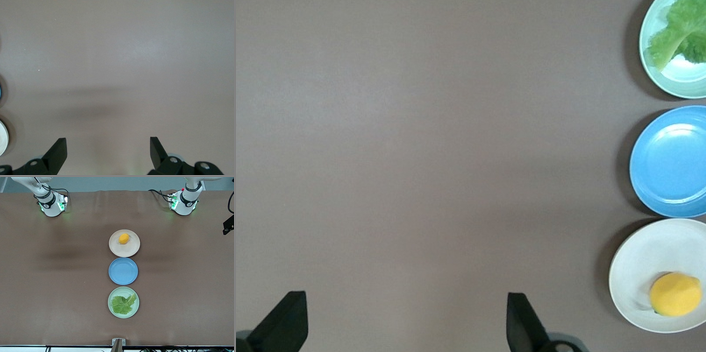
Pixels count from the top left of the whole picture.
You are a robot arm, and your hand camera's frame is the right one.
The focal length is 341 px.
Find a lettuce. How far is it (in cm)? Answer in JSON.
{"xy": [681, 32], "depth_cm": 55.7}
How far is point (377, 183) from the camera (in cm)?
63.9
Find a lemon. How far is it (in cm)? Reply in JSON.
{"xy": [675, 294], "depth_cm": 60.4}
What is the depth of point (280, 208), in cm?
65.5
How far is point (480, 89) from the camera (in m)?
0.604
